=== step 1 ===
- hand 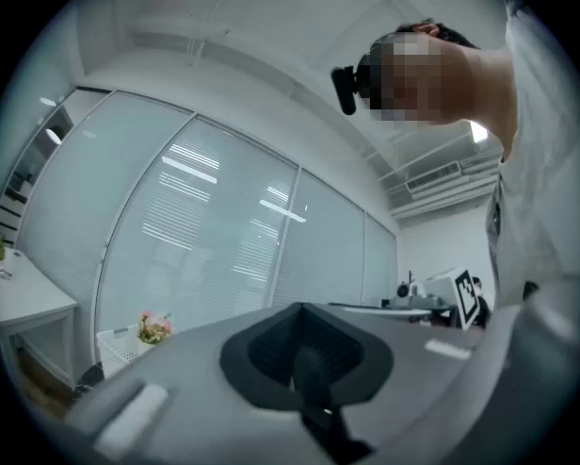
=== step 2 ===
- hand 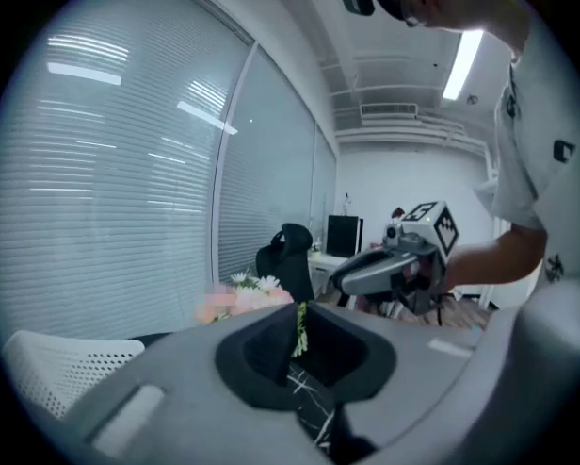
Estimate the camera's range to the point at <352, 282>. About 0.14 meters from the camera.
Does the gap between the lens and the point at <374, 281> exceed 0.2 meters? no
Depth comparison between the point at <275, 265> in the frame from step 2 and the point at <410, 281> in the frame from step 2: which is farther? Farther: the point at <275, 265> in the frame from step 2
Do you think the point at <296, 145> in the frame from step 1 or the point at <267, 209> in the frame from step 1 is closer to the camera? That would be the point at <267, 209> in the frame from step 1.
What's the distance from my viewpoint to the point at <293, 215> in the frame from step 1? Approximately 1.42 meters.
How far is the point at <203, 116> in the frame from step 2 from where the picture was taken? Depth: 0.55 meters.
